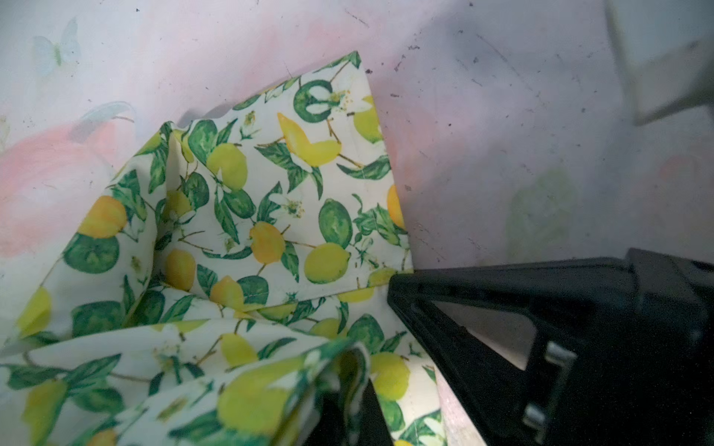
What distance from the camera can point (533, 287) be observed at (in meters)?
0.076

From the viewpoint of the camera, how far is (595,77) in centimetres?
12.2

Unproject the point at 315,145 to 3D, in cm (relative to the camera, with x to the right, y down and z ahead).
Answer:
(-1.5, -4.2, 11.6)

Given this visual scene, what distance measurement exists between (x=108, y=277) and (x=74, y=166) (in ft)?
0.403

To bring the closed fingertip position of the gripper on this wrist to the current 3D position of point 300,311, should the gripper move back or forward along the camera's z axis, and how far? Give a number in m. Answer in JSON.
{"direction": "forward", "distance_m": 0.035}

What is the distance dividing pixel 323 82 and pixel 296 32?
0.064 meters

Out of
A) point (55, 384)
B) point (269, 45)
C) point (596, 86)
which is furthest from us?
point (269, 45)

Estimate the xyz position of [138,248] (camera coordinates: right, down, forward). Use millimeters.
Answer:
(-102, 2, 122)

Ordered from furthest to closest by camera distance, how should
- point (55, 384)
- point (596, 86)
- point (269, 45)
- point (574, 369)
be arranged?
1. point (269, 45)
2. point (596, 86)
3. point (55, 384)
4. point (574, 369)

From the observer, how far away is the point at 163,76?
165 mm

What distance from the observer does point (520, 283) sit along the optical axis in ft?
0.262

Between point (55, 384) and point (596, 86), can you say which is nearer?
point (55, 384)

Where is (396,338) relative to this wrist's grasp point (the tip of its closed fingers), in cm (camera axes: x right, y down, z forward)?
(2.6, -0.5, 3.4)

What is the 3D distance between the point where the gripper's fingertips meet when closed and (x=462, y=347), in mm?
51

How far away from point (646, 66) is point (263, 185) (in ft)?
0.621

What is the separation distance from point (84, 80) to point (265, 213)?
178 millimetres

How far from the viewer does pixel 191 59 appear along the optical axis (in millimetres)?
162

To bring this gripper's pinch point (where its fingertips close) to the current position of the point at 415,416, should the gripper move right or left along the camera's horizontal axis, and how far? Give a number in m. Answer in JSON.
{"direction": "right", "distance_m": 0.035}

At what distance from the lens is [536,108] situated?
4.94 inches

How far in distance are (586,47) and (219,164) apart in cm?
18.9

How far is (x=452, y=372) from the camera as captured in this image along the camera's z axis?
0.100 metres

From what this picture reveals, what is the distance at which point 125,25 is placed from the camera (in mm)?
172

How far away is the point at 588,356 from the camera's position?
63 millimetres

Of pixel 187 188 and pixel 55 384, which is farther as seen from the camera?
pixel 187 188

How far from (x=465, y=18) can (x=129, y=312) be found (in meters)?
0.219

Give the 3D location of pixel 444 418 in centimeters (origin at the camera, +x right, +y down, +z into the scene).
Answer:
(4.9, 8.3, 12.7)
